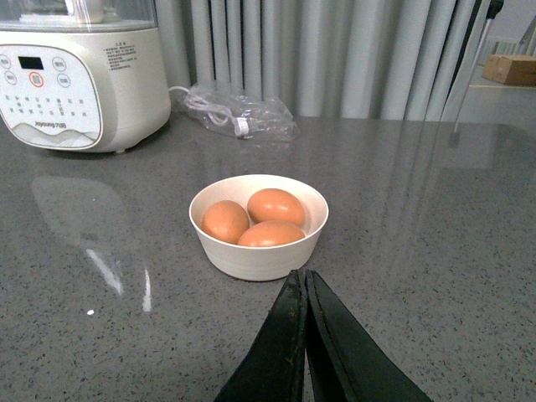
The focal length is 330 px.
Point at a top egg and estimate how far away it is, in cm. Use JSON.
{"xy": [270, 204], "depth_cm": 30.5}
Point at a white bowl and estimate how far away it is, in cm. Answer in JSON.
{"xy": [243, 263], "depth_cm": 25.2}
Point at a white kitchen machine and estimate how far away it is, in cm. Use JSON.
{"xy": [85, 85], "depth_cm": 41.2}
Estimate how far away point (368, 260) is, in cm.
30.0
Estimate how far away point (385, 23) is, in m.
0.604
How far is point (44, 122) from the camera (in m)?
0.441
